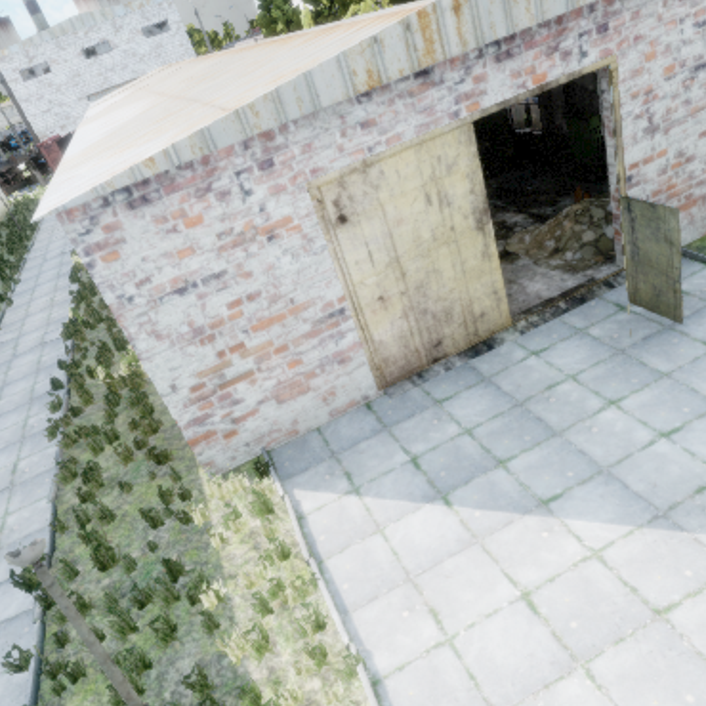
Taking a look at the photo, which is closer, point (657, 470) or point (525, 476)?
point (657, 470)

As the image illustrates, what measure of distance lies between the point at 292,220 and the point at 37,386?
1096 cm

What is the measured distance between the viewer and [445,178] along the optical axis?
1011 centimetres

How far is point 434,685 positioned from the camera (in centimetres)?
636

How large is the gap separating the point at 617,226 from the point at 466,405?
499cm

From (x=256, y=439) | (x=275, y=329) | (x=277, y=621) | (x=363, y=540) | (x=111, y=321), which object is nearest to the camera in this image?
(x=277, y=621)

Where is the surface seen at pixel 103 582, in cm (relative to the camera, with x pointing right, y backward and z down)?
(-381, -931, 353)

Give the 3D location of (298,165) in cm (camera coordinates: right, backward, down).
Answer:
(-81, -921, -279)

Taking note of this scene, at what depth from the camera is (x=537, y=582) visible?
702 cm

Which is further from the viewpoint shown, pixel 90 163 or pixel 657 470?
pixel 90 163

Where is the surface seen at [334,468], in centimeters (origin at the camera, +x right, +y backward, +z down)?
(-29, -992, 189)

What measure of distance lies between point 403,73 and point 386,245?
2.57m

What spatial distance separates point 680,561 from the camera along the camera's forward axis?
21.9ft

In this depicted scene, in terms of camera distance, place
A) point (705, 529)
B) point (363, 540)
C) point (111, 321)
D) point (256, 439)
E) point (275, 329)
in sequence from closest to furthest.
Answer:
point (705, 529) < point (363, 540) < point (275, 329) < point (256, 439) < point (111, 321)

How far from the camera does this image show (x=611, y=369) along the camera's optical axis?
389 inches

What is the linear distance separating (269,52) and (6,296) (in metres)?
17.6

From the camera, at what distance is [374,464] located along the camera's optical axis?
9.69 m

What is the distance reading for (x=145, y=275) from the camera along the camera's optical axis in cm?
904

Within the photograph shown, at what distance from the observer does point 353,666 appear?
6661 mm

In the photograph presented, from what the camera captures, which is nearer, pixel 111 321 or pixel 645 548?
pixel 645 548

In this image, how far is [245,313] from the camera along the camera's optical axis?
9.79m

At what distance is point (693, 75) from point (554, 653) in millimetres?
10246

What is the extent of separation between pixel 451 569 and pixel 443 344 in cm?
478
